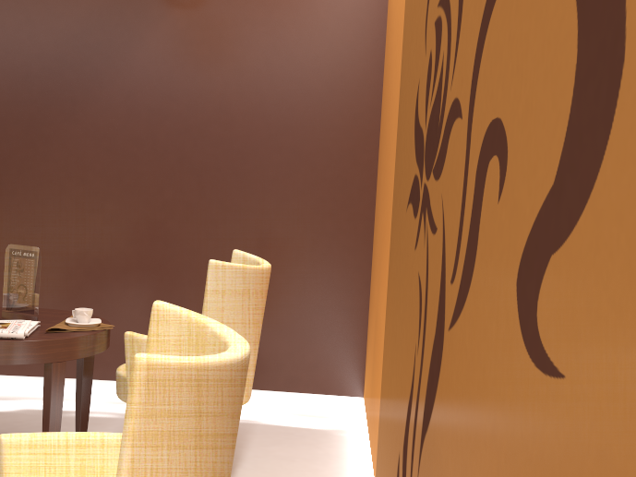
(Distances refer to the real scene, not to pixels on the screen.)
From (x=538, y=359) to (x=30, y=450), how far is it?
4.93ft

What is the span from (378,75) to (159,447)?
3802 mm

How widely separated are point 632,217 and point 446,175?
1145 millimetres

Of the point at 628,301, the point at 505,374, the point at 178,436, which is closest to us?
the point at 628,301

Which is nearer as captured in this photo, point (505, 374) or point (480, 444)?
point (505, 374)

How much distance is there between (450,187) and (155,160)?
3.52 metres

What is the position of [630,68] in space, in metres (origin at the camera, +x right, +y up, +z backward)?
(0.26, 0.14, -0.68)

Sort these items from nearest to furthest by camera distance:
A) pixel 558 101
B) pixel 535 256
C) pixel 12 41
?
pixel 558 101, pixel 535 256, pixel 12 41

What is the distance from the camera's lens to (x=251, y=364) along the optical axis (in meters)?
3.71

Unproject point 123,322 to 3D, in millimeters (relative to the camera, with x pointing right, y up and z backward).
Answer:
(-1196, -515, -5018)

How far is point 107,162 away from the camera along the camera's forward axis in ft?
16.3

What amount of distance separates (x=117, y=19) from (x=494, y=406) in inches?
171

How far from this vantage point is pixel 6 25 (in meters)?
4.86

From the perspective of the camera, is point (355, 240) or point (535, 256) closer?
point (535, 256)

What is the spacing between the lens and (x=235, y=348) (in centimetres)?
171

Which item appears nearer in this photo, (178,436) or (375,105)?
(178,436)

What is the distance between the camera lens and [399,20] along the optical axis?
3.76 meters

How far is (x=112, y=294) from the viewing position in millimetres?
5004

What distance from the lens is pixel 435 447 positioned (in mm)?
1728

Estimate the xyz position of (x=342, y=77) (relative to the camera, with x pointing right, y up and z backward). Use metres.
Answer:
(0.15, 0.98, -4.95)

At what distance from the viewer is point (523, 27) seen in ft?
3.58

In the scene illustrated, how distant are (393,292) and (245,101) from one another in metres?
2.24

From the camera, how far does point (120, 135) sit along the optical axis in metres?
4.95
